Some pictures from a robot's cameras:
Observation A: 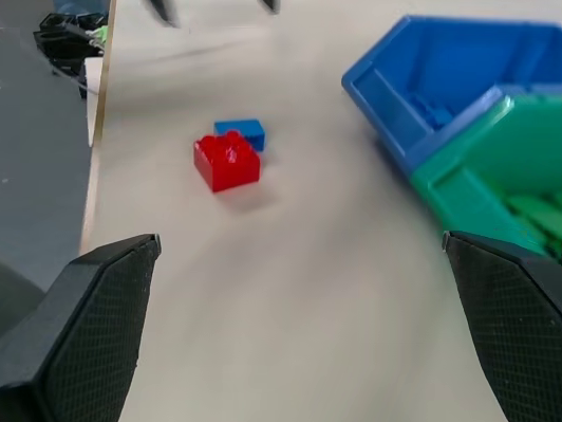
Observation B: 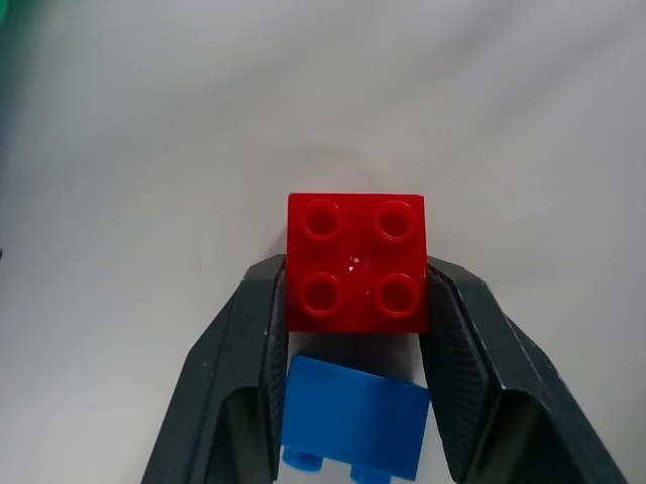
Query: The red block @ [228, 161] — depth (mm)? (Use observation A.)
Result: Roughly 252mm from the viewpoint.
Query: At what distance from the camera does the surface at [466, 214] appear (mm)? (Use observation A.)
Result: 214mm, roughly.
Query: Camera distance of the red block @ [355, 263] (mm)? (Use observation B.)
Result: Depth: 91mm.
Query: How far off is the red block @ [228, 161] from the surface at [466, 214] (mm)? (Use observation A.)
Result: Roughly 136mm in a straight line.
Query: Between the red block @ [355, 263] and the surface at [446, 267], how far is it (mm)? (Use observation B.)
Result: Straight line: 20mm.
